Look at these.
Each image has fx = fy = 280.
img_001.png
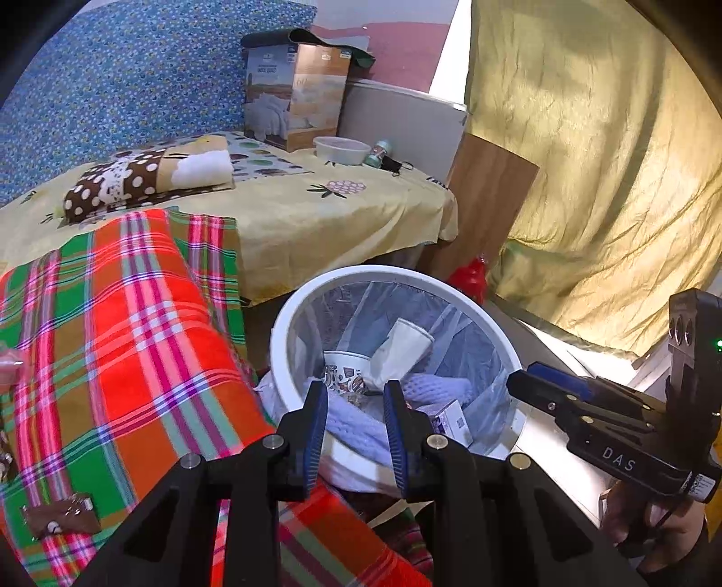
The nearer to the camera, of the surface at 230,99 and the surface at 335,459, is the surface at 335,459.
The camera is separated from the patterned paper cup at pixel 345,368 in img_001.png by 330 mm.
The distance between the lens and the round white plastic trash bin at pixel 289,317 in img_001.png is 231 mm.
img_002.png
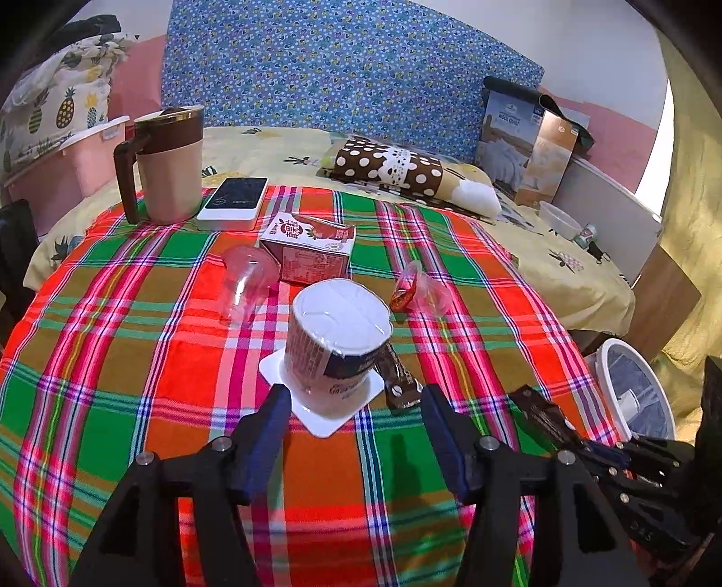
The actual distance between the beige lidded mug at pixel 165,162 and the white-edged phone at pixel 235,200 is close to 103 mm.
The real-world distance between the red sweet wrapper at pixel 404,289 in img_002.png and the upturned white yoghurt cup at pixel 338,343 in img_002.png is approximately 112 mm.
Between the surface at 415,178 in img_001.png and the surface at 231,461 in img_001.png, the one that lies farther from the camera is the surface at 415,178 in img_001.png.
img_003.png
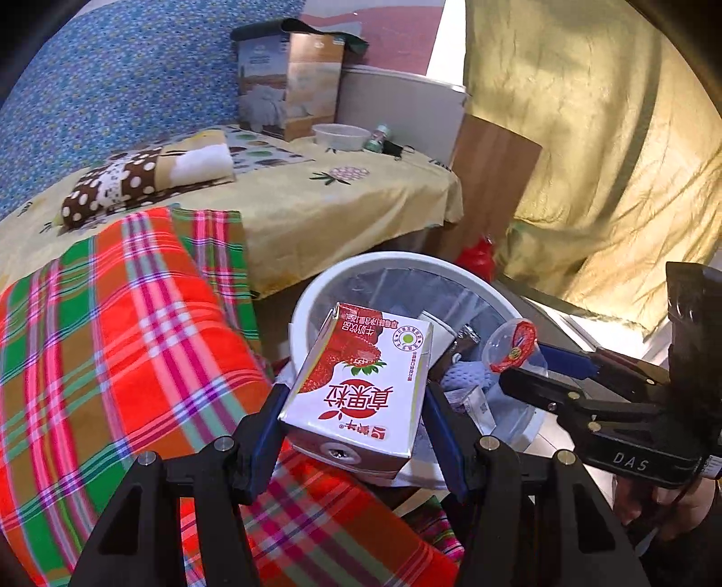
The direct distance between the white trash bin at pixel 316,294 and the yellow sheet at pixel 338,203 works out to 422 mm.
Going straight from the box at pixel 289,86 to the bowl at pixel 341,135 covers 307 mm.
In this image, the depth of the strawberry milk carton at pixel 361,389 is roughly 107 mm.
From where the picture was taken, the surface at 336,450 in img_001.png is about 158 mm away.
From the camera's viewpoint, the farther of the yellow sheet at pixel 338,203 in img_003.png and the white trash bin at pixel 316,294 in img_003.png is the yellow sheet.
